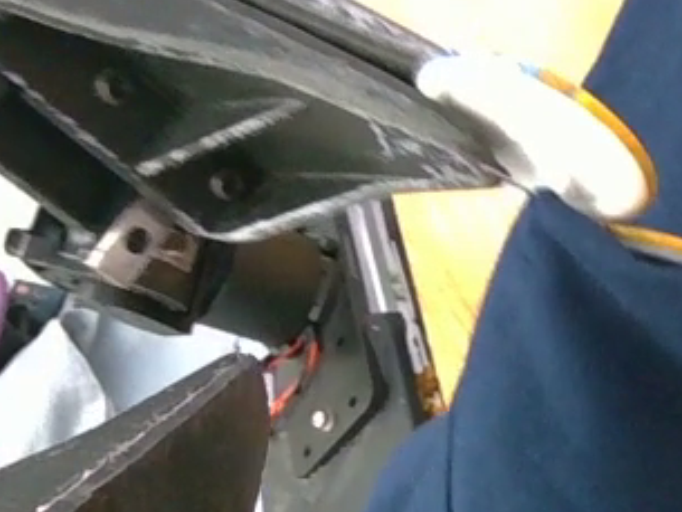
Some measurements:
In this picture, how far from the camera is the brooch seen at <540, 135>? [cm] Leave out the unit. 14.5
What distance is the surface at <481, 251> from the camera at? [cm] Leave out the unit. 43.3
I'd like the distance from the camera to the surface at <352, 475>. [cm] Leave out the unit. 45.3
